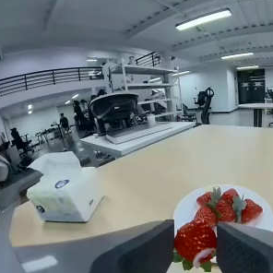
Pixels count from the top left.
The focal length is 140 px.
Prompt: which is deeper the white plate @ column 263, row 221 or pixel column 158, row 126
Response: pixel column 158, row 126

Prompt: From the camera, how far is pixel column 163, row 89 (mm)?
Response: 4478 mm

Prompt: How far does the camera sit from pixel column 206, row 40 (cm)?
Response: 343.5 cm

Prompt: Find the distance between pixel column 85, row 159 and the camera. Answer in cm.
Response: 296.1 cm

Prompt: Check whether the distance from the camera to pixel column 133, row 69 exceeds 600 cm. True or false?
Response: false

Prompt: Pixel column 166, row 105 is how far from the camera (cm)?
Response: 452.9 cm

